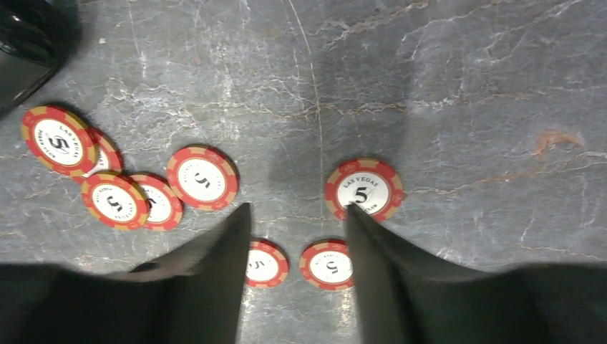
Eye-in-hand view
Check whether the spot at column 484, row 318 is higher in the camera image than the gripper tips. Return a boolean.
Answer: false
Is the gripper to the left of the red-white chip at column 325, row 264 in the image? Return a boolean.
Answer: true
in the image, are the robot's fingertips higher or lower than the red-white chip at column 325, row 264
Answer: higher
